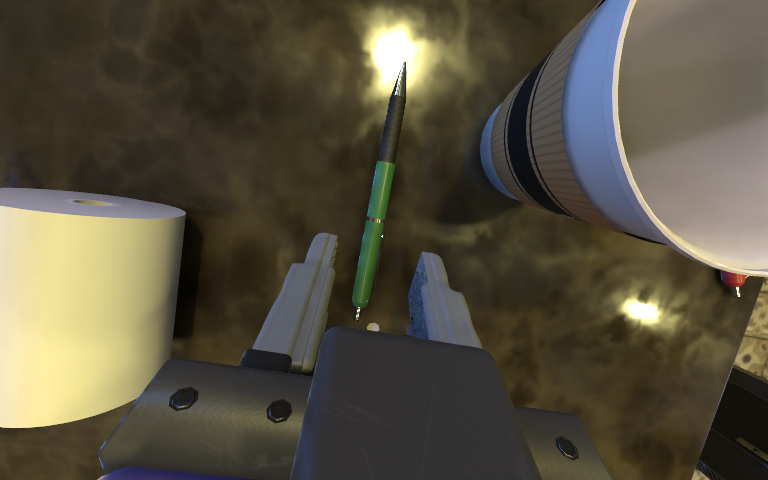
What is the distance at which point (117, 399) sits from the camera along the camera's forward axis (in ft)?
0.426

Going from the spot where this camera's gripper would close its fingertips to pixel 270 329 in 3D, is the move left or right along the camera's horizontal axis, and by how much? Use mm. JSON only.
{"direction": "left", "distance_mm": 28}

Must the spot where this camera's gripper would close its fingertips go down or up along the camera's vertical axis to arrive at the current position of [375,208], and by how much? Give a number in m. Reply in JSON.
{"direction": "up", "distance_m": 0.030}

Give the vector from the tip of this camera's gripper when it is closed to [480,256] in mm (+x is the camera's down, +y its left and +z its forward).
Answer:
(-4, -62, 28)

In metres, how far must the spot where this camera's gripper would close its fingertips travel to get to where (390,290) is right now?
0.033

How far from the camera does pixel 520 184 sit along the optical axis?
5.29 inches

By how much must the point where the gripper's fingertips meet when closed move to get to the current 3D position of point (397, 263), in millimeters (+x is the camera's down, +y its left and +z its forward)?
(0, -13, 25)

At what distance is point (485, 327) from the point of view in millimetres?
193

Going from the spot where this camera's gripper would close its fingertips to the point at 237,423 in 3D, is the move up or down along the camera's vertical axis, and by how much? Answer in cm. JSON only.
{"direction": "down", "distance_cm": 2.0}

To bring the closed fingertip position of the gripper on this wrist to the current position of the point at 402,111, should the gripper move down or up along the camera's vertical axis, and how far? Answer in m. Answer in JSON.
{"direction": "up", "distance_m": 0.080}

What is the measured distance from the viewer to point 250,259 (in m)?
0.176

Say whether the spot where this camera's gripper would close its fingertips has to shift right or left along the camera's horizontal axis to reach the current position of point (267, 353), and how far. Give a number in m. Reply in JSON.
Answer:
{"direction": "left", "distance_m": 0.026}

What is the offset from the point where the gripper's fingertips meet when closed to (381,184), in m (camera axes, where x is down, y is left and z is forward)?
(-0.043, -0.003, 0.008)

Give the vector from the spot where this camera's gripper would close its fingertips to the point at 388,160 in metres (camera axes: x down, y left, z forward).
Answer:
(-0.055, -0.007, 0.007)

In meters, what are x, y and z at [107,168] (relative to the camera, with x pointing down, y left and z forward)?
(-0.037, 0.144, 0.164)

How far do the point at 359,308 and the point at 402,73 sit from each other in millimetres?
128

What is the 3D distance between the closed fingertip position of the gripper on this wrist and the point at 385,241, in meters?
0.027

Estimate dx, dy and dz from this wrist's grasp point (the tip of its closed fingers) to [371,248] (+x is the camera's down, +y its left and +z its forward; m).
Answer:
(-0.009, 0.002, 0.013)
